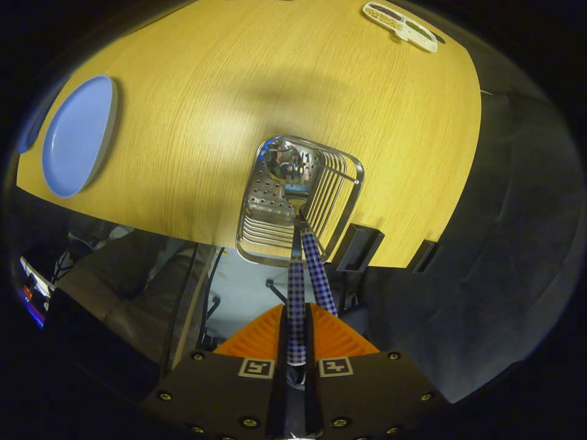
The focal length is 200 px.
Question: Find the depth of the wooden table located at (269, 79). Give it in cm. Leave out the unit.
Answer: 16.8

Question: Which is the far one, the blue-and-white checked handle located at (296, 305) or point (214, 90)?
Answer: point (214, 90)

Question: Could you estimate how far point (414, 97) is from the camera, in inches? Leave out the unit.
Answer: 7.6

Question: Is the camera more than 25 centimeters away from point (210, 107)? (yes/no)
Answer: no

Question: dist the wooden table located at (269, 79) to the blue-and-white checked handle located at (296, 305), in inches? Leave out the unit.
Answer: 9.9

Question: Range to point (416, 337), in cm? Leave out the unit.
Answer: 58.8

